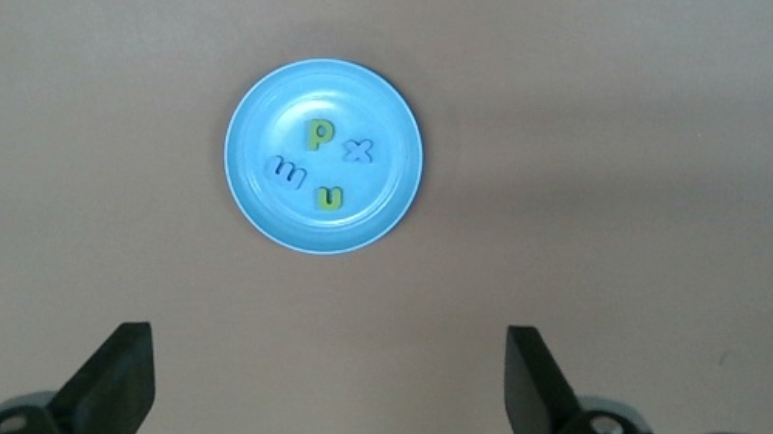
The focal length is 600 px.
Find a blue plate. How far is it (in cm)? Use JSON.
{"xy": [322, 145], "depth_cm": 62.1}
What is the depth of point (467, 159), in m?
0.627
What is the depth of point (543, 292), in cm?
64.4
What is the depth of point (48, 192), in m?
0.637
